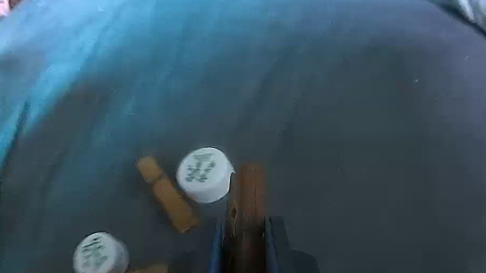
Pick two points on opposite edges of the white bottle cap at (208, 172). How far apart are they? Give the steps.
Physical size ≈ 3.2 cm
Edge pixels: (185, 195), (226, 155)
Apparent size = sqrt((226 - 185)^2 + (195 - 155)^2) = 57 px
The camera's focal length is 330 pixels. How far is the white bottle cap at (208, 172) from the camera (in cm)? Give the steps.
Depth = focal length * physical size / apparent size = 330 * 3.2 / 57 = 18.5 cm
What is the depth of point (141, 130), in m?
0.230
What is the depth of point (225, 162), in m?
0.180
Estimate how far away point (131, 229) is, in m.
0.178
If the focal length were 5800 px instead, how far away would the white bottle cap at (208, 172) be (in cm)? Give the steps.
Depth = focal length * physical size / apparent size = 5800 * 3.2 / 57 = 325.6 cm
